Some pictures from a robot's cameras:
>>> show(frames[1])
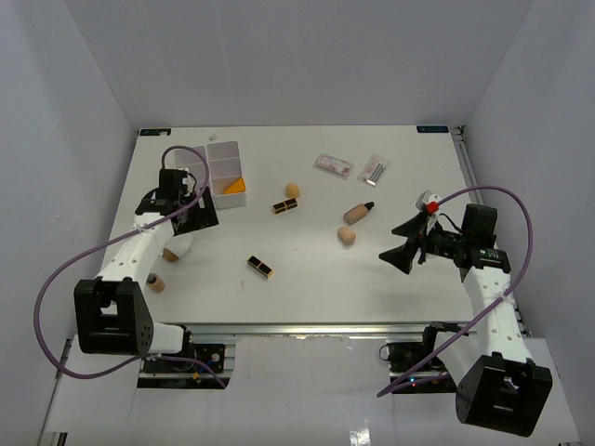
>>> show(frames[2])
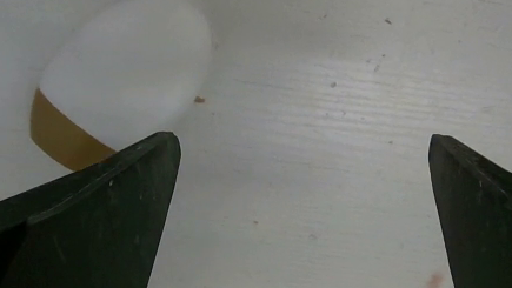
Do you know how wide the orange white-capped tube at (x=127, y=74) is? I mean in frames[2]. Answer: 0.064 meters
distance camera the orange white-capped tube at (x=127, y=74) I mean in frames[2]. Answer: 0.233 meters
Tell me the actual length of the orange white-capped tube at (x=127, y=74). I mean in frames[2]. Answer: 0.101 meters
